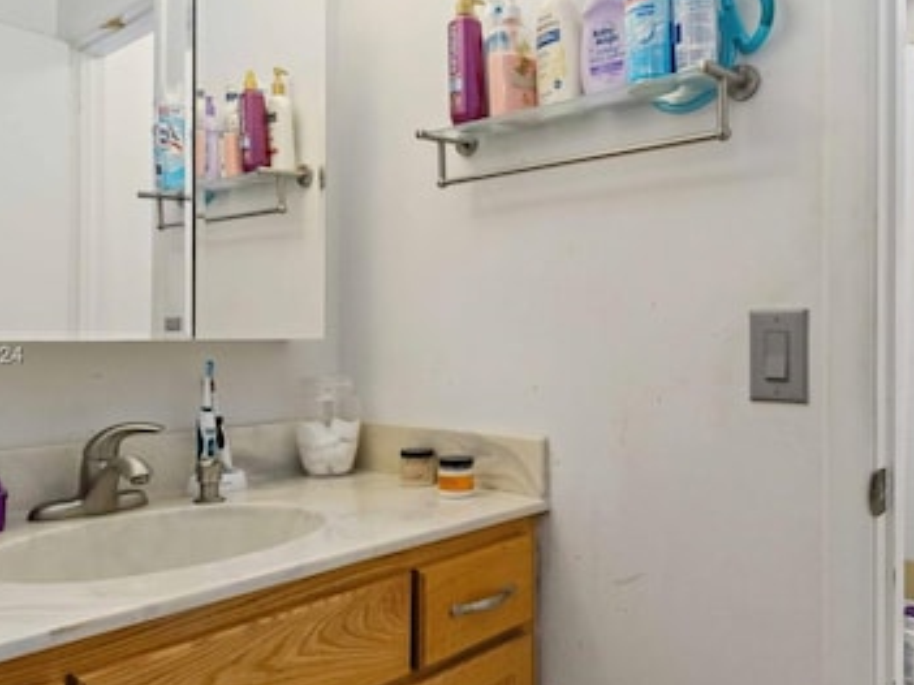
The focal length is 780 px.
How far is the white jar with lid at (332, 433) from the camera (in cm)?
151.4
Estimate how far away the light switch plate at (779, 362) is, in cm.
105.6
